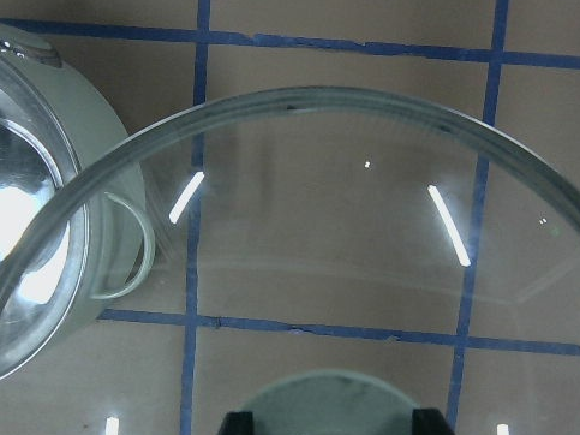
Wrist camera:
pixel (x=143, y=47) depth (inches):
18
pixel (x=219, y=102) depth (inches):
7
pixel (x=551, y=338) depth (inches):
19
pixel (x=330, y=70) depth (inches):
18
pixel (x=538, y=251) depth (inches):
18
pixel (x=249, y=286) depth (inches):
19
